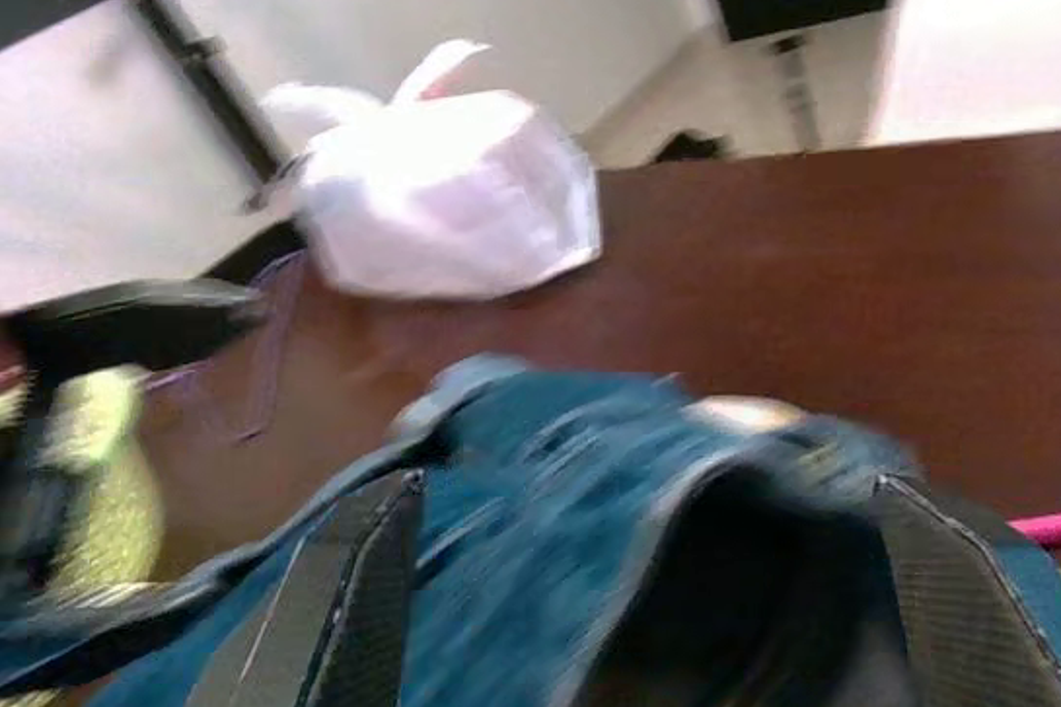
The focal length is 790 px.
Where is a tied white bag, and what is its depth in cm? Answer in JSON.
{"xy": [460, 197], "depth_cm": 51.9}
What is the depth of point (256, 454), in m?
0.541
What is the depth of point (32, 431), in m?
0.193
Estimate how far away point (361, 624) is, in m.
0.081
